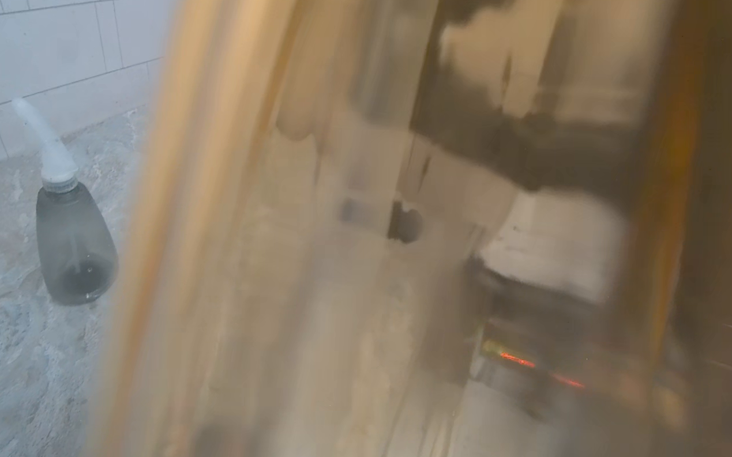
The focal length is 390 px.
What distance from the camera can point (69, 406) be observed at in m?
0.38

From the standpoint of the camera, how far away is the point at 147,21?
0.71m

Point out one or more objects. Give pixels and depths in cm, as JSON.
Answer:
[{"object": "smoky grey bottle", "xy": [75, 243], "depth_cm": 42.6}, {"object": "white nozzle", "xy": [44, 140], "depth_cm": 36.9}]

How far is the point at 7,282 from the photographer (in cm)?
43.7

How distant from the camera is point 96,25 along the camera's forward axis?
2.066 ft

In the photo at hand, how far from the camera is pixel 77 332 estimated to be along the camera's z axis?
0.42 meters

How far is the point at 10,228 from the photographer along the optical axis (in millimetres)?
484

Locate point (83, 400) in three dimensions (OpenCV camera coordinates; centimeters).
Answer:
(-29.3, 16.7, 38.4)

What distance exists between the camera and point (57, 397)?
1.235ft

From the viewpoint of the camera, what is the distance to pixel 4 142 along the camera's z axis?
57.8 cm

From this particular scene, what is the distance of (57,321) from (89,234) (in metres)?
0.10

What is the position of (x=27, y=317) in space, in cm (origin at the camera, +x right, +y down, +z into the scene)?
(-38.9, 9.5, 41.8)
